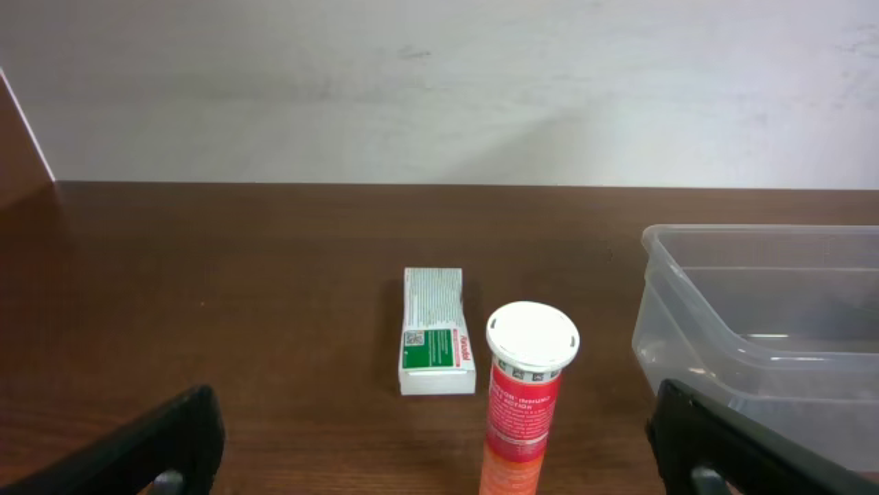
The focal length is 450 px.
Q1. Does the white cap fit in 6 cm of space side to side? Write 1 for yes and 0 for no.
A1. 1

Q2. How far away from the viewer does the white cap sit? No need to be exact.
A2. 16 cm

